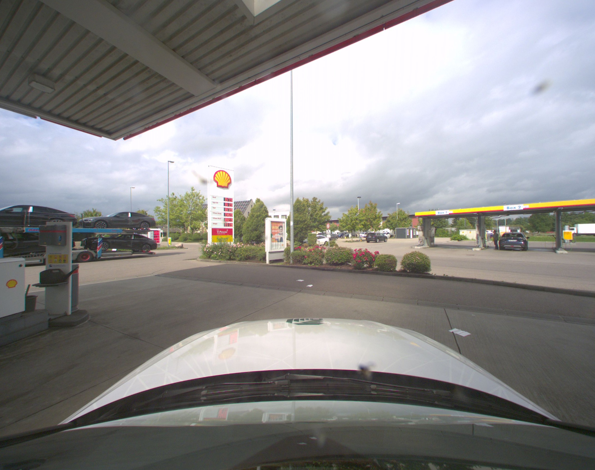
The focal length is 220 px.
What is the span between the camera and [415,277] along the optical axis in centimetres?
789

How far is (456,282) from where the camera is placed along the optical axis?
695cm

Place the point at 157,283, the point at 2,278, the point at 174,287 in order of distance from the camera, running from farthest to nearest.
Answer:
the point at 157,283 → the point at 174,287 → the point at 2,278

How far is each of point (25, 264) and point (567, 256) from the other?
23439 millimetres

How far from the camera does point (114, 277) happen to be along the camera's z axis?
9080 mm

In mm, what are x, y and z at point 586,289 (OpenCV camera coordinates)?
(8480, 1627, 6626)

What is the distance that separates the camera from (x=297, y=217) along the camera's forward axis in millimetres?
26666

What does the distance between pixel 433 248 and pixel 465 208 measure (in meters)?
4.63

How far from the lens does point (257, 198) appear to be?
3445 centimetres

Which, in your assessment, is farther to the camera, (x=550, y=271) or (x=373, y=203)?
(x=373, y=203)

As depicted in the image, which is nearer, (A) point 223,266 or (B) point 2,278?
(B) point 2,278

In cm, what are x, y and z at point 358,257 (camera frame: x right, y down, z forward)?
(241, 100, 945)

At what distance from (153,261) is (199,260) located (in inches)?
144

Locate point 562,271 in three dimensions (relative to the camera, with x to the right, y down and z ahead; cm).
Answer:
(1114, 160, 950)

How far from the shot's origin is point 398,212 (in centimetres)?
5525

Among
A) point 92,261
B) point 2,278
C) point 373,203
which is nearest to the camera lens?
point 2,278

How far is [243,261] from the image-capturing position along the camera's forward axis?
533 inches

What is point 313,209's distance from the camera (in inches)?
1205

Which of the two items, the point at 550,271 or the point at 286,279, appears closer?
the point at 286,279

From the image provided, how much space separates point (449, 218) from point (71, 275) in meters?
28.4

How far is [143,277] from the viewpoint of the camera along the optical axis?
9.51m

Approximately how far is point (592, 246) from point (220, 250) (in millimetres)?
34574

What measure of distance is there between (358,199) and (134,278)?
3794 centimetres
